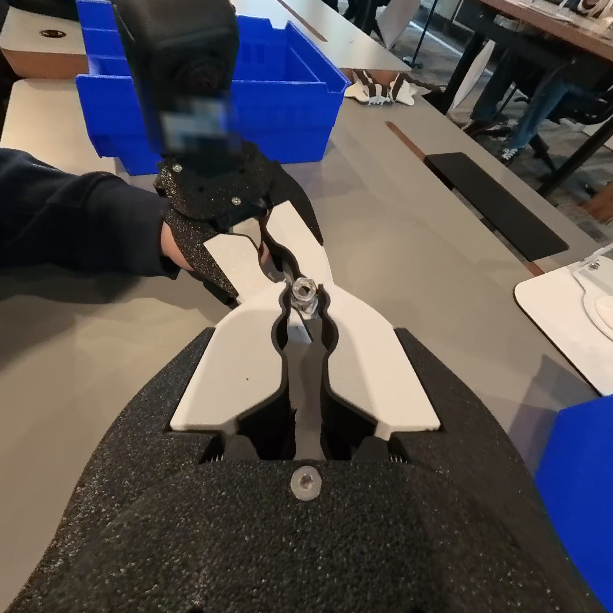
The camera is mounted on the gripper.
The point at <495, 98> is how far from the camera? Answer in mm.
1807mm
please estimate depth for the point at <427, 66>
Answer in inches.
118.1in
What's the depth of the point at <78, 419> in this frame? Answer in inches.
7.2in
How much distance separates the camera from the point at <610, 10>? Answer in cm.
117.2cm
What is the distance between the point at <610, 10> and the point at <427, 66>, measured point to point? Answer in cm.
233.6cm
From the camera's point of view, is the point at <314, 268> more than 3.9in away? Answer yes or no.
Yes
